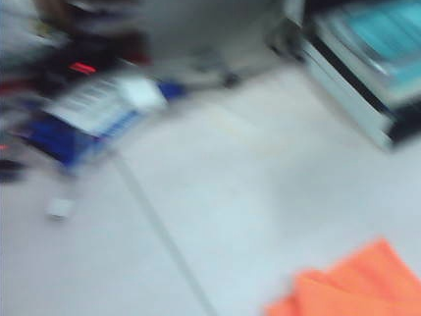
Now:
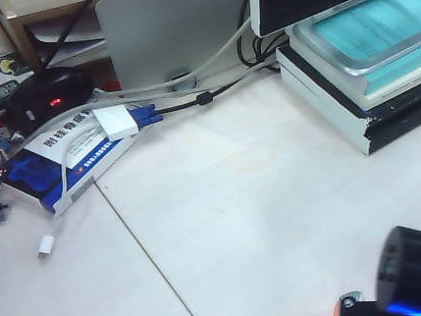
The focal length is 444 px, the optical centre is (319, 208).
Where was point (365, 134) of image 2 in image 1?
[385, 131]
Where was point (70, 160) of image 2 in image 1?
[95, 128]
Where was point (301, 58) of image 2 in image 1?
[330, 50]
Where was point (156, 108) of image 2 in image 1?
[182, 85]
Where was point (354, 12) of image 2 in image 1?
[388, 10]
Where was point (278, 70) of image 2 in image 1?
[304, 60]
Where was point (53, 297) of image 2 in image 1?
[66, 258]
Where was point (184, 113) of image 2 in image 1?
[209, 93]
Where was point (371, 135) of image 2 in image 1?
[391, 133]
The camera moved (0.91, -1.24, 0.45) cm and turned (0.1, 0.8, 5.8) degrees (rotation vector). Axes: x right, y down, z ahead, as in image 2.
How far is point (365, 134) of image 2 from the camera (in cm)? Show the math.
Same point in image 1: (385, 131)
Lens distortion: small
Corrected for the turn = (385, 131) rotated by (-0.1, -0.8, -5.8) degrees = (371, 126)
Parallax in y = 126 - 134 = -8 px, too small to triangulate
Depth ≈ 63.0 cm
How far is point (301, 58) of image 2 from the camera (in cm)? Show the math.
Same point in image 1: (330, 50)
Lens distortion: small
Corrected for the turn = (330, 50) rotated by (-0.1, -0.8, -5.8) degrees = (308, 51)
Parallax in x = 308 - 301 = 7 px, too small to triangulate
Depth ≈ 68.6 cm
